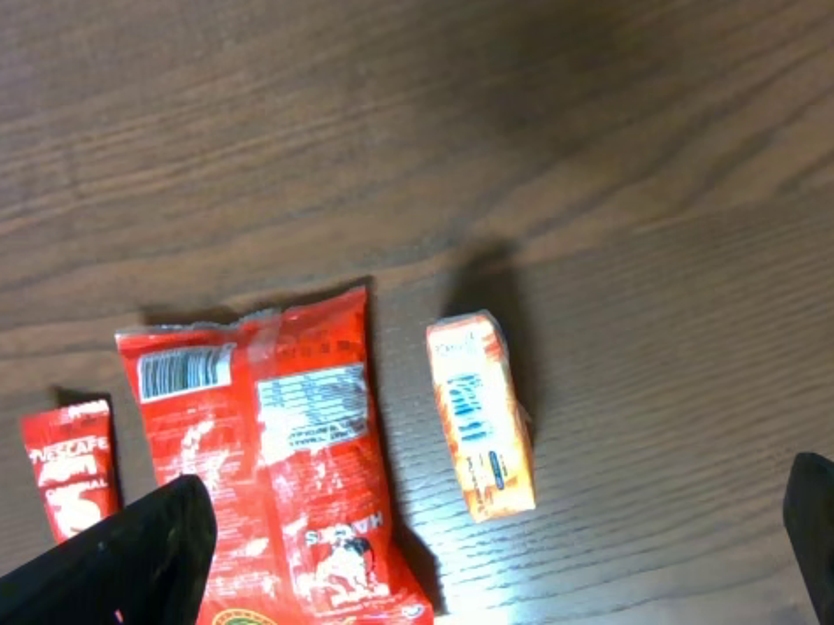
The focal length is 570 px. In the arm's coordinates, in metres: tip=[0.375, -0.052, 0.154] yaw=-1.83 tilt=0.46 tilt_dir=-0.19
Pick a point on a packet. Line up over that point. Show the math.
Packet: pixel (476, 399)
Where the gripper would land: (496, 412)
Offset right in the image ≈ -0.008 m
Offset up in the image ≈ 0.005 m
Image right, in the arm's axes = (cos(yaw), sin(yaw)) = (cos(-1.83), sin(-1.83)) = (-0.256, -0.967)
Image up, in the arm's axes = (-sin(yaw), cos(yaw)) = (0.967, -0.256)
Move = offset right × image right + offset up × image up = -0.008 × (-0.256, -0.967) + 0.005 × (0.967, -0.256) = (0.007, 0.006) m
Target = tip + move = (0.375, -0.052) + (0.007, 0.006) = (0.382, -0.046) m
Length of the move = √(0.007² + 0.006²) = 0.009 m
Lined up before the move (within 0.02 m)? 0.009 < 0.02, so yes
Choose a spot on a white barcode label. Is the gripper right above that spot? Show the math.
White barcode label: pixel (179, 371)
Where the gripper would land: (496, 412)
Offset right in the image ≈ -0.131 m
Offset up in the image ≈ 0.012 m
Image right, in the arm's axes = (cos(yaw), sin(yaw)) = (cos(-1.83), sin(-1.83)) = (-0.256, -0.967)
Image up, in the arm's axes = (-sin(yaw), cos(yaw)) = (0.967, -0.256)
Move = offset right × image right + offset up × image up = -0.131 × (-0.256, -0.967) + 0.012 × (0.967, -0.256) = (0.045, 0.124) m
Target = tip + move = (0.375, -0.052) + (0.045, 0.124) = (0.420, 0.072) m
Length of the move = √(0.045² + 0.124²) = 0.132 m
Lined up (within 0.02 m)? 0.132 ≥ 0.02, so no
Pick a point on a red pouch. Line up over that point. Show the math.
Red pouch: pixel (65, 434)
Where the gripper would land: (496, 412)
Offset right in the image ≈ -0.198 m
Offset up in the image ≈ -0.019 m
Image right, in the arm's axes = (cos(yaw), sin(yaw)) = (cos(-1.83), sin(-1.83)) = (-0.256, -0.967)
Image up, in the arm's axes = (-sin(yaw), cos(yaw)) = (0.967, -0.256)
Move = offset right × image right + offset up × image up = -0.198 × (-0.256, -0.967) + (-0.019) × (0.967, -0.256) = (0.032, 0.196) m
Target = tip + move = (0.375, -0.052) + (0.032, 0.196) = (0.407, 0.144) m
Length of the move = √(0.032² + 0.196²) = 0.199 m
Lined up before the move (within 0.02 m)? 0.199 ≥ 0.02, so no
